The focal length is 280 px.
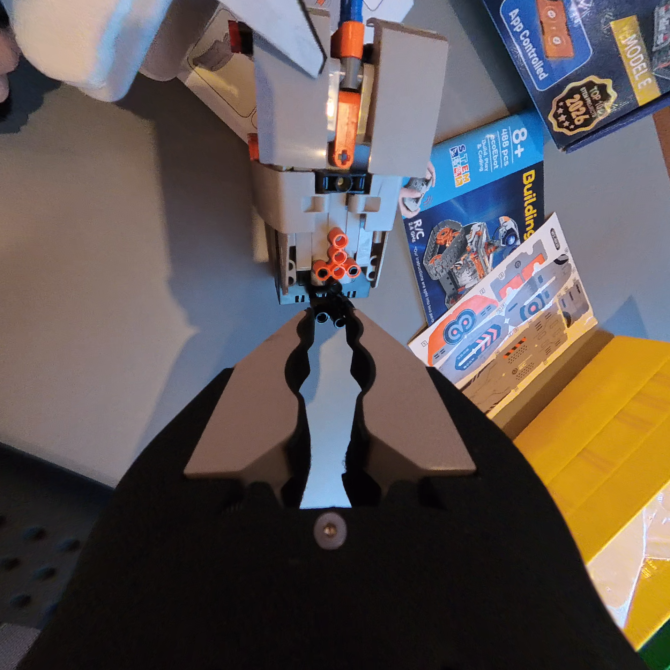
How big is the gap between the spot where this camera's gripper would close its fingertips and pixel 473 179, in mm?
149

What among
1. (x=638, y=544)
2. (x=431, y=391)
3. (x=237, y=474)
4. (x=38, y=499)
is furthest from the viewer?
(x=638, y=544)

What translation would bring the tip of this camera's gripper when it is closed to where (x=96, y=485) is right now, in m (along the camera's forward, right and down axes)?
(0.036, -0.159, 0.114)

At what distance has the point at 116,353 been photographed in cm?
17.4

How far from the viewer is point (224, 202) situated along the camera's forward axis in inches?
6.60

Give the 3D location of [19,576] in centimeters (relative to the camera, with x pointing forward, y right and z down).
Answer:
(17.2, -19.4, 14.8)

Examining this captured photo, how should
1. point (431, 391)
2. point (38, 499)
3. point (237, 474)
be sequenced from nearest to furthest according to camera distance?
point (237, 474), point (431, 391), point (38, 499)

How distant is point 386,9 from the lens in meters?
0.163

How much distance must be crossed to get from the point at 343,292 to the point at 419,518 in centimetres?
11.8

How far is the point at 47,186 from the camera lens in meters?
0.144

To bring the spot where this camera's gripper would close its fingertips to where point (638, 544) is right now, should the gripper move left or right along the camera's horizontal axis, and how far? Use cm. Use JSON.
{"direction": "right", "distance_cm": 27.5}

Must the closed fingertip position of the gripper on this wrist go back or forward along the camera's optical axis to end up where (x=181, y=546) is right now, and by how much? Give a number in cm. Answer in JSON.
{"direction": "back", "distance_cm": 10.5}

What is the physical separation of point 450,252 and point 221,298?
6.73 inches

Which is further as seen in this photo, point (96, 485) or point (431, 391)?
point (96, 485)

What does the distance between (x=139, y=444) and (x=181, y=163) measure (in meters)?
0.181

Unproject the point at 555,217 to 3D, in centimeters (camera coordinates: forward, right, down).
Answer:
(23.7, 18.6, -9.9)

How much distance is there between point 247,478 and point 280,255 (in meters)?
0.111

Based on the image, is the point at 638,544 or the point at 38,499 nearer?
the point at 38,499

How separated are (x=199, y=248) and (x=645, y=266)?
0.413 m

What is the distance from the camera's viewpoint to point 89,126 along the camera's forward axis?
5.59 inches

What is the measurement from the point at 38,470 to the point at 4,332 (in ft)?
0.282

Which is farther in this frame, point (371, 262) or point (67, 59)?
point (371, 262)

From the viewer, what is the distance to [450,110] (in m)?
0.189

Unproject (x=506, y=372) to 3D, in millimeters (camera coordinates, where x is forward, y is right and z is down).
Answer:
(269, 165, 36)

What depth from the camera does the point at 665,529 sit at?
0.279m

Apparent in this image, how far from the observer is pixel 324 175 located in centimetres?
10.9

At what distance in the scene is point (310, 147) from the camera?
10.0 cm
